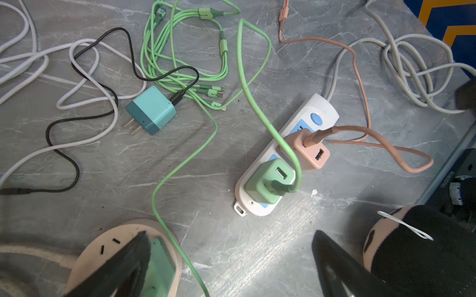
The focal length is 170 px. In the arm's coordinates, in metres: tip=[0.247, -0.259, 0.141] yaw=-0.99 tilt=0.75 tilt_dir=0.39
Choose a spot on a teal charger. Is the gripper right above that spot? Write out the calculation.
Teal charger: pixel (150, 113)
Where the gripper would land: (213, 215)
Error right in the image ≈ -0.081 m
Error up in the image ≈ 0.114 m
Image right, in the arm's axes = (cos(yaw), sin(yaw)) = (cos(-0.99), sin(-0.99)) = (0.549, -0.836)
Image up, in the arm's axes = (-sin(yaw), cos(yaw)) = (0.836, 0.549)
Move = error right × image right + error up × image up = -0.081 × (0.549, -0.836) + 0.114 × (0.836, 0.549) = (0.051, 0.130) m
New position = tip + move = (0.247, -0.259) + (0.051, 0.130) = (0.298, -0.129) m
Distance to move = √(0.051² + 0.130²) = 0.140 m
Lined up (within 0.02 m)? 0.140 ≥ 0.02, so no
